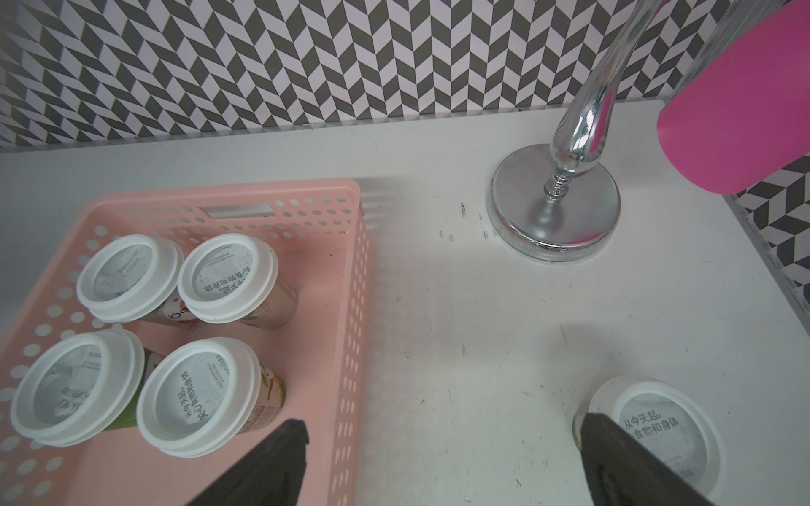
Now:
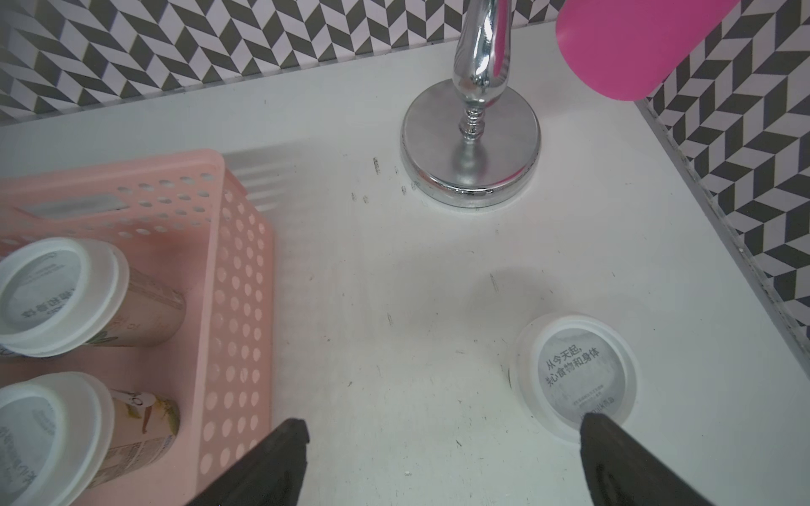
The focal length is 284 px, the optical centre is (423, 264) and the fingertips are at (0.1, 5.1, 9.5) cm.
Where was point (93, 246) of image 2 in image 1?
[260, 244]
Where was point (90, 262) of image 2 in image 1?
[258, 256]
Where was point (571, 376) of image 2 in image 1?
[648, 440]
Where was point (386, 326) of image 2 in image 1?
[459, 355]
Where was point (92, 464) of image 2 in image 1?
[244, 415]
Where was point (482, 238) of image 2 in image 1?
[555, 289]
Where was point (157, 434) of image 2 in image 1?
[273, 404]
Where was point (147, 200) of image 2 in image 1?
[290, 211]
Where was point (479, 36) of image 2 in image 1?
[581, 120]
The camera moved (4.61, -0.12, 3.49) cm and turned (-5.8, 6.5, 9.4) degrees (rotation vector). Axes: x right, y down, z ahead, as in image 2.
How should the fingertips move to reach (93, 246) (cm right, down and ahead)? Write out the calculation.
In image 1: (260, 244)
Lens distortion: small
With the camera's turn undone = (260, 244) rotated by (5.8, -6.5, -9.4) degrees = (209, 244)
Disparity in x = 209 - 93 = 116 px
Pixels from centre = 209 - 423 = -214 px
Depth = (focal length · move right - pixels from centre · move ahead) / disparity = (284 · 4.61 - (-214) · 3.49) / 116 = (1309.24 - (-746.86)) / 116 = 2056.1 / 116 = 17.7 cm
Right of the camera ≈ -20.7 cm
Down from the camera ≈ -1.0 cm
From the fingertips = (right, down, depth) - fingertips = (-20.7, -1.0, 17.7) - (0.1, 5.1, 9.5) = (-20.8, -6.1, 8.2) cm
Would closing now pinch that exact spot? no
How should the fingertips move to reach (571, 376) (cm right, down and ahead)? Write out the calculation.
In image 1: (648, 440)
Lens distortion: small
With the camera's turn undone = (648, 440) rotated by (5.8, -6.5, -9.4) degrees = (611, 360)
Disparity in x = 611 - 571 = 40 px
Pixels from centre = 611 - 423 = 188 px
Depth = (focal length · move right - pixels from centre · move ahead) / disparity = (284 · 4.61 - 188 · 3.49) / 40 = (1309.24 - 656.12) / 40 = 653.12 / 40 = 16.3 cm
Right of the camera ≈ 8.4 cm
Down from the camera ≈ 6.1 cm
From the fingertips = (right, down, depth) - fingertips = (8.4, 6.1, 16.3) - (0.1, 5.1, 9.5) = (8.3, 1.0, 6.8) cm
Would closing now pinch that exact spot? no
